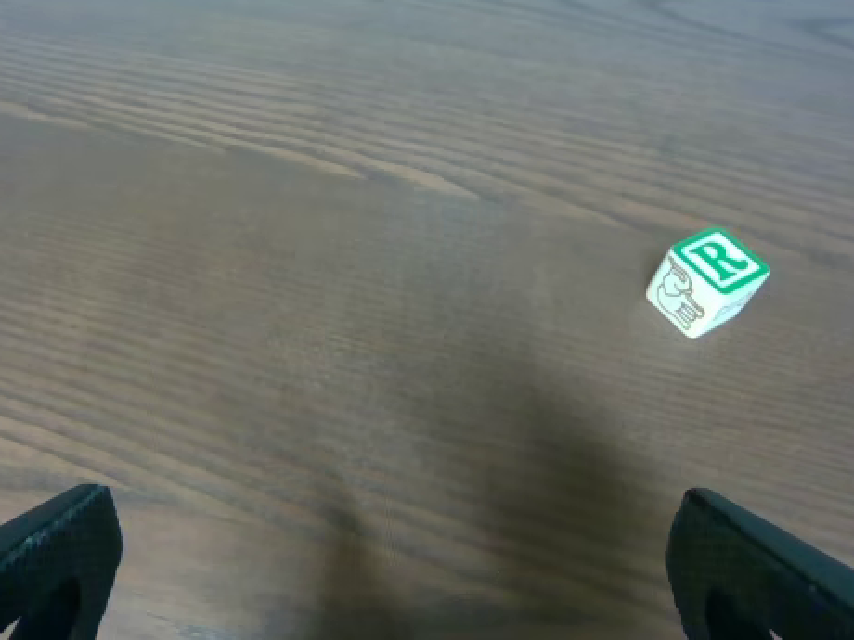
left or right the block at <711, 275>: right
the block at <711, 275> distance from viewpoint: 238 millimeters
